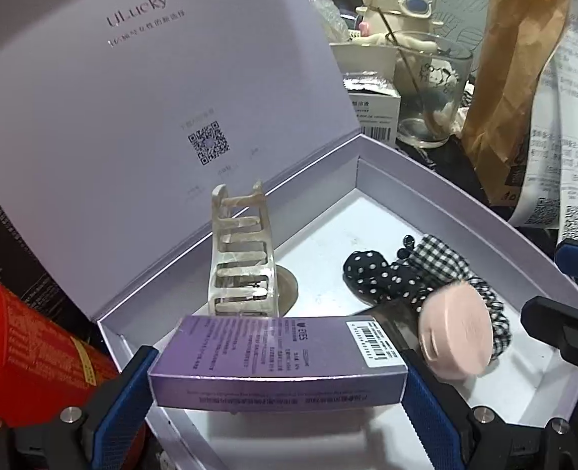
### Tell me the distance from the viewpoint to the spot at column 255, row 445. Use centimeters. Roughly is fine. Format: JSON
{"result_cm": 15}

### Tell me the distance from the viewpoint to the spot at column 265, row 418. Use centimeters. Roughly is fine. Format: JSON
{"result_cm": 16}

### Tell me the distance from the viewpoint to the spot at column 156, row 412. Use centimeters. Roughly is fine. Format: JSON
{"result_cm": 12}

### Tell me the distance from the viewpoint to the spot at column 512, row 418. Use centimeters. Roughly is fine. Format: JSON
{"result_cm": 13}

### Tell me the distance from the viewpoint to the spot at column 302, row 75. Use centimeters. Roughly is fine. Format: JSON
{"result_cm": 18}

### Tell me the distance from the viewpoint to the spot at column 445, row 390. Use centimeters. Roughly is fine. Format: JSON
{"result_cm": 8}

